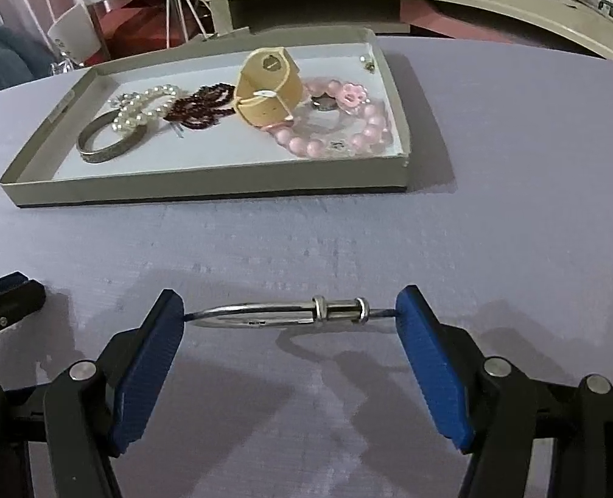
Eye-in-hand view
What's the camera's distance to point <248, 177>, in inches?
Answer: The depth is 8.0 inches.
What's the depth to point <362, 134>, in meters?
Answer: Roughly 0.227 meters.
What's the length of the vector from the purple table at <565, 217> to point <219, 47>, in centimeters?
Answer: About 32.8 centimeters, straight-line.
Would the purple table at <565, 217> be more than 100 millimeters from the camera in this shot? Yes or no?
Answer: yes
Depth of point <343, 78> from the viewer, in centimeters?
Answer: Somewhere near 29.6 centimeters.
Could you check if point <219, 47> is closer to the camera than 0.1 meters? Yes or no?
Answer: no
